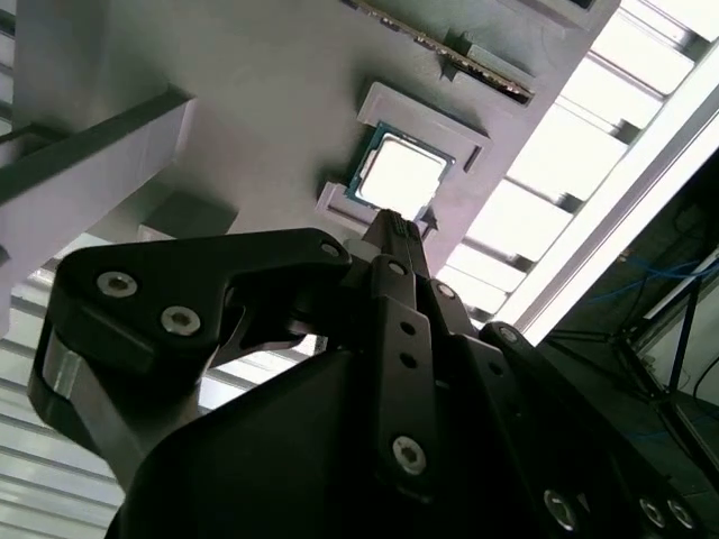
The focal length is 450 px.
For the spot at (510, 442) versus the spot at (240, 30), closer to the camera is the spot at (510, 442).
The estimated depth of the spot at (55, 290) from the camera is 7.2 cm.
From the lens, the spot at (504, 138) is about 19.9 cm away.
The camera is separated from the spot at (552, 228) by 22.9 cm.
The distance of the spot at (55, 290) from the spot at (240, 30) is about 14.8 cm.
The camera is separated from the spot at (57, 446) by 34.1 cm.
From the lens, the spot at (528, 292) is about 25.1 cm away.
